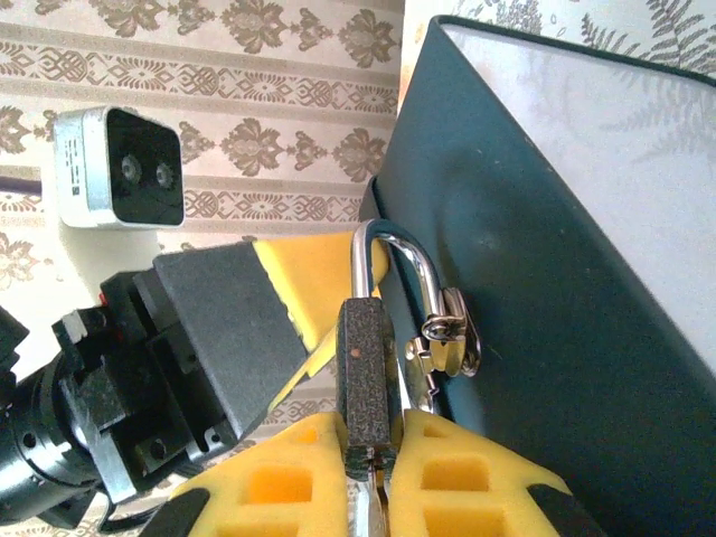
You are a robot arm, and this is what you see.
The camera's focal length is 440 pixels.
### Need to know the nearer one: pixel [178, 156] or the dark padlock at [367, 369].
the dark padlock at [367, 369]

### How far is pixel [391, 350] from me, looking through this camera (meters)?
0.090 meters

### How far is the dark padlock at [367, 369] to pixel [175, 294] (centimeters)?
6.9 centimeters

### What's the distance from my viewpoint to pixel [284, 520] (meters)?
0.059 meters

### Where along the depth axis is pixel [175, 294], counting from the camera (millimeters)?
126 millimeters

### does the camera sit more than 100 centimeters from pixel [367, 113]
nope

